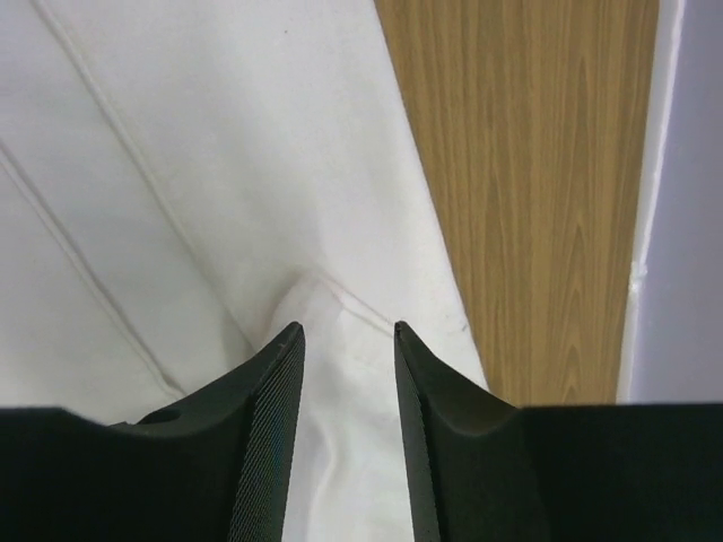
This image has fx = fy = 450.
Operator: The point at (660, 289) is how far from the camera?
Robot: 34.9 cm from the camera.
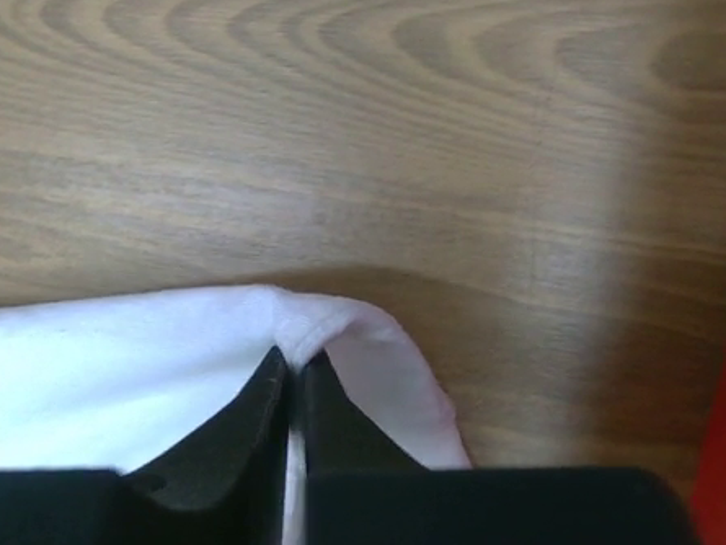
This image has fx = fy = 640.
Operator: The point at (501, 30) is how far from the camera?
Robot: 16.7 cm from the camera.
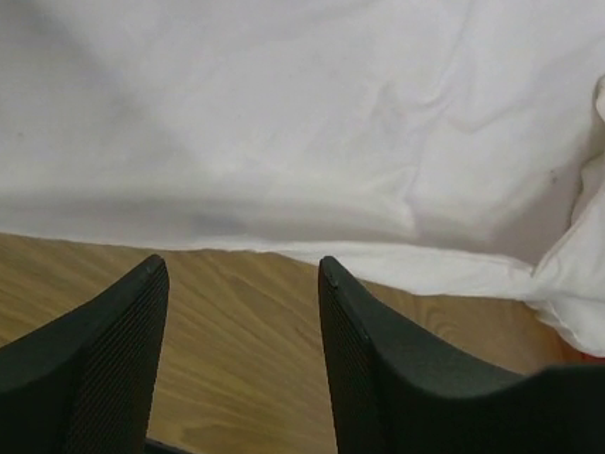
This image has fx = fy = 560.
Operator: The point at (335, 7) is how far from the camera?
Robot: 21.6 cm from the camera.
